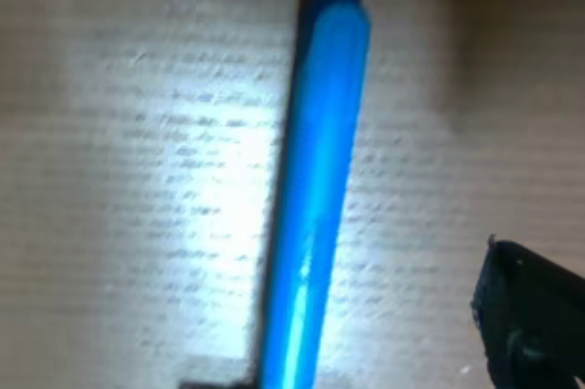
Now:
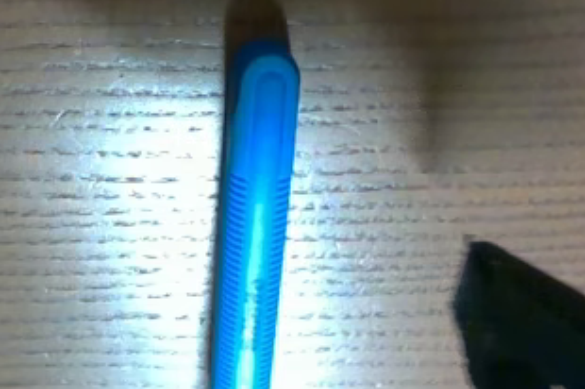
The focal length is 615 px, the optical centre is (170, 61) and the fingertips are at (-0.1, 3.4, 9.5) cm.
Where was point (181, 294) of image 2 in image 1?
[240, 235]
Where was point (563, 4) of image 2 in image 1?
out of view
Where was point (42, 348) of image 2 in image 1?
[107, 278]
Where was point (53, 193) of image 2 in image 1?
[127, 131]
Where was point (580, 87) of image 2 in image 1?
out of view
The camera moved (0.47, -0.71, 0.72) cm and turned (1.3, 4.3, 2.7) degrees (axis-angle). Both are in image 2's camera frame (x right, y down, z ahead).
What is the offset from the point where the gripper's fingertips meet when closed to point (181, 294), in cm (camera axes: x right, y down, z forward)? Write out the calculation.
In image 1: (240, 235)
Lens distortion: small
Without the rotation = (240, 235) rotated by (-1.3, -4.3, -2.7) degrees = (202, 247)
Shift in y = 247 - 294 = -47 px
Pixels from centre = 247 - 61 = 186 px
Depth = (focal length * move down - pixels from centre * move ahead) / shift = (615 * (-0.71) - 186 * 0.72) / (-47) = (-436.65 - 133.92) / (-47) = -570.57 / (-47) = 12.1 cm
Right of the camera = (x - centre x) * depth / focal length = (181 - 170) * 12.1 / 615 = 0.2 cm
Down from the camera = (y - centre y) * depth / focal length = (294 - 61) * 12.1 / 615 = 4.6 cm
Offset = (right, down, depth) - fingertips = (0.2, 4.6, 12.1) - (-0.1, 3.4, 9.5) = (0.3, 1.2, 2.6) cm
Between the fingers? no
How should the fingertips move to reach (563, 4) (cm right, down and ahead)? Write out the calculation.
In image 1: out of view, so can't triangulate
Depth by eye ≈ 9.8 cm
Right of the camera = (x - centre x) * depth / focal length = (563 - 170) * 9.8 / 615 = 6.3 cm
Down from the camera = (y - centre y) * depth / focal length = (4 - 61) * 9.8 / 615 = -0.9 cm
Offset = (right, down, depth) - fingertips = (6.3, -0.9, 9.8) - (-0.1, 3.4, 9.5) = (6.4, -4.3, 0.3) cm
Between the fingers? no
